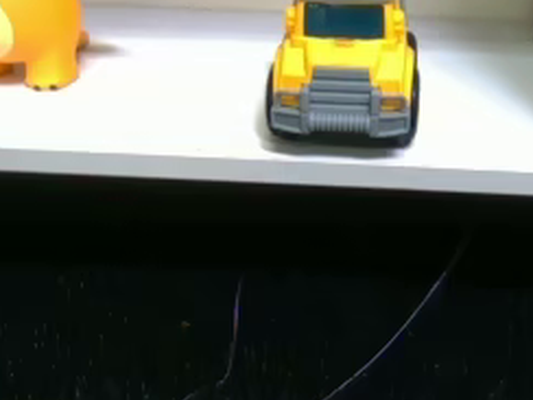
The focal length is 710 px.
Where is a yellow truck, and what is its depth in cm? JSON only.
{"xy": [341, 79], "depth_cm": 27.1}
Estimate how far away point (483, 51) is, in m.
0.405
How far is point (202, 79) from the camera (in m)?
0.359
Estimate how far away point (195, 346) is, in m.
0.335
